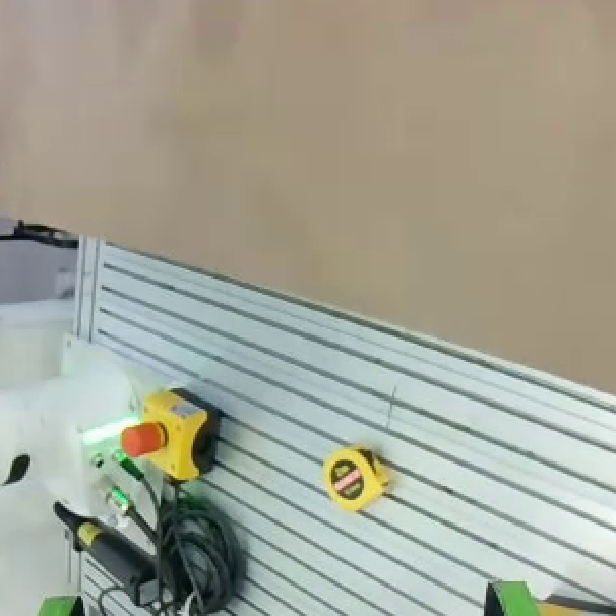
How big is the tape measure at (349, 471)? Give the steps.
Actual size: about 5.9 cm
Opposite edges: (336, 451), (371, 503)
Apparent size = sqrt((371 - 336)^2 + (503 - 451)^2) = 63 px
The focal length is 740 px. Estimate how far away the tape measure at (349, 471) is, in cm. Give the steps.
Distance from the camera = focal length * actual size / apparent size = 740 * 5.9 / 63 = 69.3 cm
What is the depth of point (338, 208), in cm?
50.4
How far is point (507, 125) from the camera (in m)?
0.407
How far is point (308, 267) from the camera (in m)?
0.531
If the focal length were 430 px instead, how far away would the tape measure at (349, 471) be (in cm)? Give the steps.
Distance from the camera = focal length * actual size / apparent size = 430 * 5.9 / 63 = 40.3 cm
